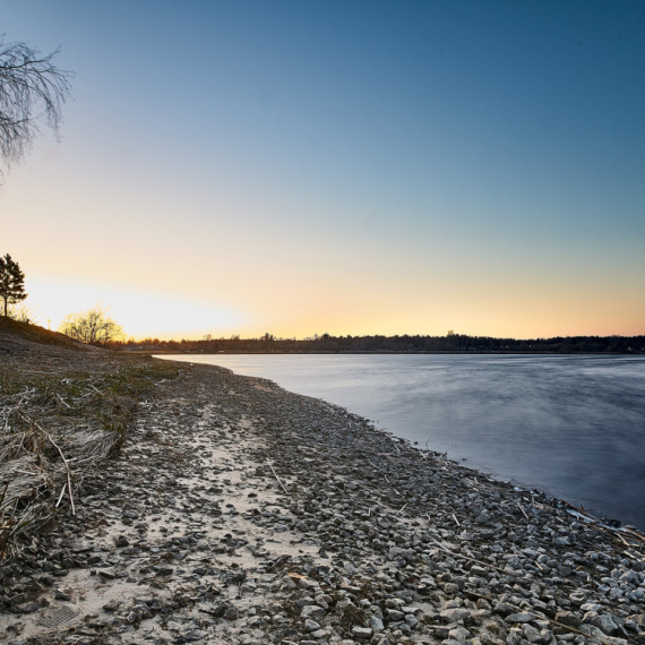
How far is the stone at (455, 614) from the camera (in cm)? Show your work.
Opposite edges: (440, 617), (470, 611)
Physical size ~ 32.3 cm
Size in the image = sqrt((470 - 440)**2 + (617 - 611)**2) = 31 px
Focal length ~ 420 px
Depth = focal length * physical size / size in the image = 420 * 32.3 / 31 = 437.6 cm
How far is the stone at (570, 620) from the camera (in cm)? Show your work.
Opposite edges: (556, 613), (581, 622)
Physical size ~ 29.1 cm
Size in the image = sqrt((581 - 556)**2 + (622 - 613)**2) = 27 px
Depth = focal length * physical size / size in the image = 420 * 29.1 / 27 = 452.7 cm
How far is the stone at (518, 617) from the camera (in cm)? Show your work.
Opposite edges: (505, 621), (534, 615)
Physical size ~ 32.1 cm
Size in the image = sqrt((534 - 505)**2 + (621 - 615)**2) = 30 px
Depth = focal length * physical size / size in the image = 420 * 32.1 / 30 = 449.4 cm
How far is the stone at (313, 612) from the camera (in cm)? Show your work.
Opposite edges: (301, 611), (326, 613)
Physical size ~ 25.1 cm
Size in the image = sqrt((326 - 301)**2 + (613 - 611)**2) = 25 px
Depth = focal length * physical size / size in the image = 420 * 25.1 / 25 = 421.7 cm
